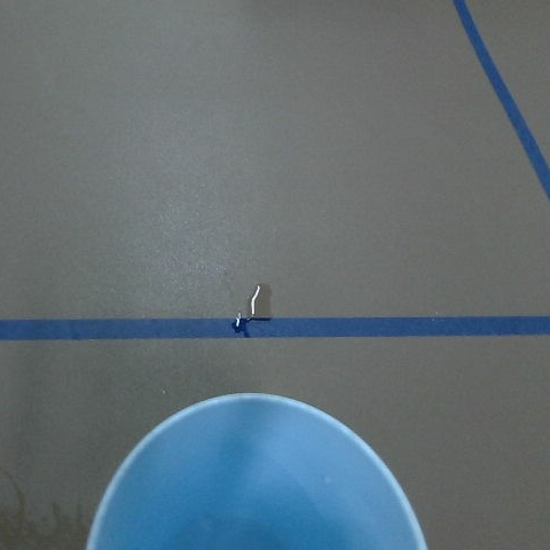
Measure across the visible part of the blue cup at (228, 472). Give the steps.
True size ≈ 8.0 cm
Edge pixels: (117, 472), (390, 472)
Apparent size = 390 − 117 = 273 px
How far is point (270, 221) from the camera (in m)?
0.278
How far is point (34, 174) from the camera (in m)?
0.284
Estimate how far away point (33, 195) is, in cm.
27.7
